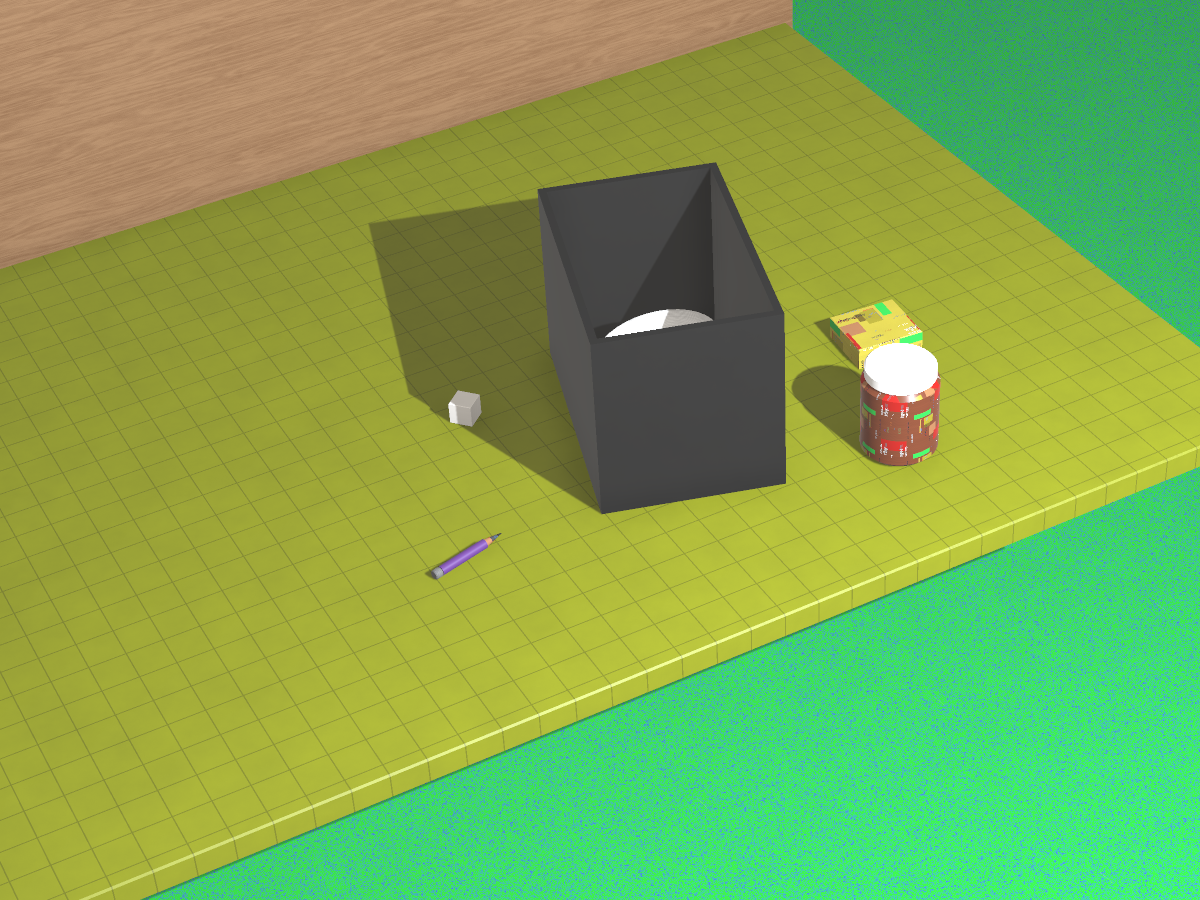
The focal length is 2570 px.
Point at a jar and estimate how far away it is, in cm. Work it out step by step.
Pixel: (899, 404)
Opposite edges: (900, 343), (900, 465)
Apparent size = 465 - 343 = 122 px
Real size ≈ 12.9 cm
Distance from the camera = focal length · real size / apparent size = 2570 · 12.9 / 122 = 271.7 cm
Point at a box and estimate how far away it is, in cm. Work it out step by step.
Pixel: (873, 330)
Opposite edges: (839, 345), (910, 319)
Apparent size = √((910 - 839)² + (345 - 319)²) = 76 px
Real size ≈ 8.8 cm
Distance from the camera = focal length · real size / apparent size = 2570 · 8.8 / 76 = 297.6 cm
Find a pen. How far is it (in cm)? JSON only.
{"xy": [462, 557], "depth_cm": 264.6}
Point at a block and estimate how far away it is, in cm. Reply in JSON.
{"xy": [464, 408], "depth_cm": 282.1}
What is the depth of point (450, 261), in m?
3.10
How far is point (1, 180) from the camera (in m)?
3.07
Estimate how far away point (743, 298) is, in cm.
275.1
